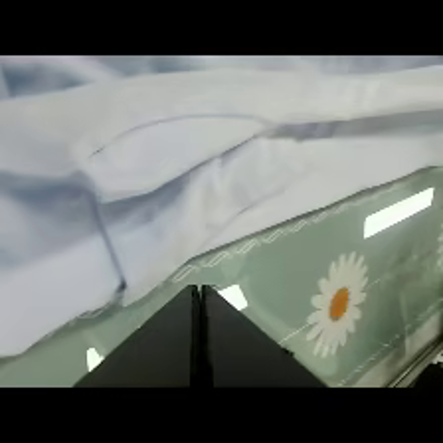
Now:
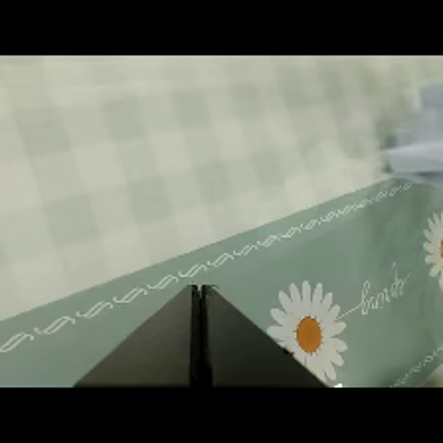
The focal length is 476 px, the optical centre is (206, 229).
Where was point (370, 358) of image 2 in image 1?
[374, 325]
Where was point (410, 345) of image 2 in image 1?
[403, 313]
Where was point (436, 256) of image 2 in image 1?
out of view
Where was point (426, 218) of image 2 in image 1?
out of view
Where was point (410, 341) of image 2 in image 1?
[404, 310]
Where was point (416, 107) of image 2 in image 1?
out of view
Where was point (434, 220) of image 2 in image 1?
out of view
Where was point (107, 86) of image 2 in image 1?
out of view
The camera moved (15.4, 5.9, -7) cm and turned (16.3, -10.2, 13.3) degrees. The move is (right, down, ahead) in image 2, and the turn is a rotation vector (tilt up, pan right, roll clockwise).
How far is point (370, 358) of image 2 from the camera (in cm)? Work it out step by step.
In image 1: (374, 325)
Lens distortion: small
With the camera's turn undone = (374, 325) rotated by (-16.3, 10.2, -13.3) degrees = (539, 432)
Shift in x = 539 - 370 = 169 px
Pixels from centre = 539 - 206 = 333 px
Depth = (focal length * move right - pixels from centre * move ahead) / shift = (476 * 15.4 - 333 * (-7)) / 169 = (7330.4 - (-2331)) / 169 = 9661.4 / 169 = 57.2 cm
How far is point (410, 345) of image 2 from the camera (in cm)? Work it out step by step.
In image 1: (403, 313)
Lens distortion: small
With the camera's turn undone = (403, 313) rotated by (-16.3, 10.2, -13.3) degrees = (570, 410)
Shift in x = 570 - 410 = 160 px
Pixels from centre = 570 - 206 = 364 px
Depth = (focal length * move right - pixels from centre * move ahead) / shift = (476 * 15.4 - 364 * (-7)) / 160 = (7330.4 - (-2548)) / 160 = 9878.4 / 160 = 61.7 cm
